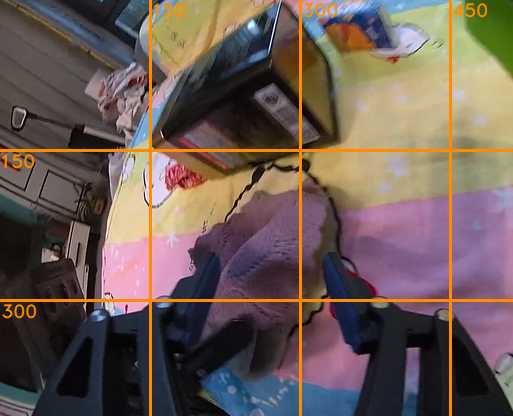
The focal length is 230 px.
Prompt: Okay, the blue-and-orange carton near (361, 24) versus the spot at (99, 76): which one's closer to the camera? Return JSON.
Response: {"answer": "blue-and-orange carton near (361, 24)"}

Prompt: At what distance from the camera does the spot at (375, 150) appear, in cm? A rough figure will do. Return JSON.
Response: {"answer_cm": 15}

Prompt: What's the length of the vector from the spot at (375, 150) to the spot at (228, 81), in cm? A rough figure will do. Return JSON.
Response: {"answer_cm": 11}

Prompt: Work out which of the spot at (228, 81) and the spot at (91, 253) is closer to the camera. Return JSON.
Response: {"answer": "spot at (228, 81)"}

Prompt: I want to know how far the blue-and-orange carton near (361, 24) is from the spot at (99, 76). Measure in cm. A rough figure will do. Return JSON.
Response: {"answer_cm": 124}

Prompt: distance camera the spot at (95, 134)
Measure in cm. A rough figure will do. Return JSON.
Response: {"answer_cm": 111}

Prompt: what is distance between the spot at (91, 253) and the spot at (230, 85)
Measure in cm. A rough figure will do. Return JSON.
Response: {"answer_cm": 229}

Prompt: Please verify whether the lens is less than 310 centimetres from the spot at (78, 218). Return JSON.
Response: {"answer": true}

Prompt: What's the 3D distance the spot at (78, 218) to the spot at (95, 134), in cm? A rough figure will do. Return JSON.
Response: {"answer_cm": 121}

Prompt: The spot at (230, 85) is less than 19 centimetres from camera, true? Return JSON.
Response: {"answer": true}

